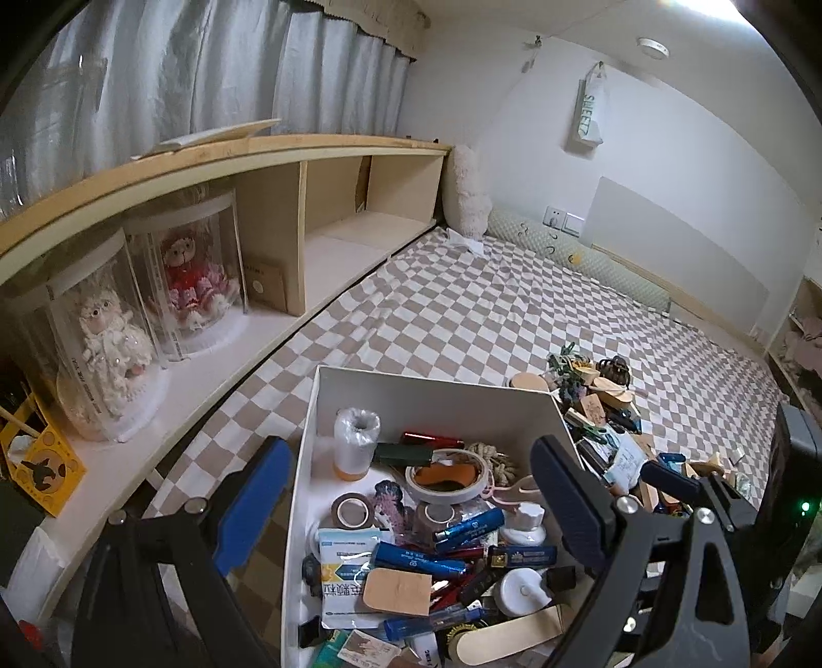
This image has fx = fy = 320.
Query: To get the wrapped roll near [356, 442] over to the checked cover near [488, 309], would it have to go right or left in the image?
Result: Right
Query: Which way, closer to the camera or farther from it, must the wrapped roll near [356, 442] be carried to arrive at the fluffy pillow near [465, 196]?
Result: Farther
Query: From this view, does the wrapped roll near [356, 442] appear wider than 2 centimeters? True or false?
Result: True
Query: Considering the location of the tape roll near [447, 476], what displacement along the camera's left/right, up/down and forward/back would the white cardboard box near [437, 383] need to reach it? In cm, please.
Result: 1.2 centimeters right, 9.9 centimeters down and 0.0 centimeters back
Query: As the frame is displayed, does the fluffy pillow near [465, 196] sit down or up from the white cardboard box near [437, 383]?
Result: Up
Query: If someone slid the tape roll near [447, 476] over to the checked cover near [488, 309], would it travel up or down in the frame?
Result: Up
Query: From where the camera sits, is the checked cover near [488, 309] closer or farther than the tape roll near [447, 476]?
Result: Farther
